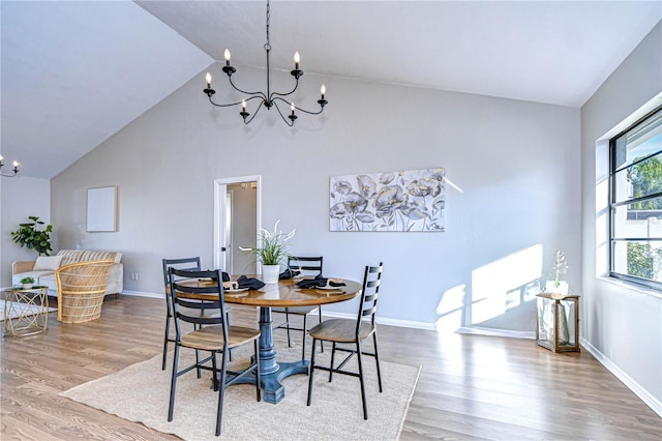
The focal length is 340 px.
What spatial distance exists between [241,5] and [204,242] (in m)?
3.57

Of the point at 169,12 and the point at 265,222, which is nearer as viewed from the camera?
the point at 169,12

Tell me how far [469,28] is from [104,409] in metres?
3.74

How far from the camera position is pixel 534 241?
370 cm

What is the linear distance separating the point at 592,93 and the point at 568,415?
282 cm

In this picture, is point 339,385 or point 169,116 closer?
point 339,385

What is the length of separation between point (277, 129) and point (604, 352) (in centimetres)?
454

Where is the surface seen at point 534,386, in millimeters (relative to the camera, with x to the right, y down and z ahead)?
(1534, 1253, 2588)

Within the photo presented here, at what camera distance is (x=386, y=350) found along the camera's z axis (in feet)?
11.1

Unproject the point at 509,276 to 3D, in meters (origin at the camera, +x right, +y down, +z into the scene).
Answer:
(1.97, 0.62, 3.78)

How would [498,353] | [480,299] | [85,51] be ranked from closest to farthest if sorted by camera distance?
[498,353] < [480,299] < [85,51]

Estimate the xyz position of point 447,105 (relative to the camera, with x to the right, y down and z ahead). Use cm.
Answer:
(138, -137, 406)

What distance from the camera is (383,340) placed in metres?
3.71

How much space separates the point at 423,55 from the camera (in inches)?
129

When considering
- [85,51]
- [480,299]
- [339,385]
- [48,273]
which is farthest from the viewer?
[48,273]

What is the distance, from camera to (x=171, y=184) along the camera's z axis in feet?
19.6

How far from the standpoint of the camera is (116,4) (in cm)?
412

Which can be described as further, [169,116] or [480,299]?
[169,116]

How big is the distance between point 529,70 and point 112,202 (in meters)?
6.91

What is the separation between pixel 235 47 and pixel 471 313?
14.7ft

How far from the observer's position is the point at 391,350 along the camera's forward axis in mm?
3385

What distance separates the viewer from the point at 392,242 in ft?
14.1

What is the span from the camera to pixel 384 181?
431cm
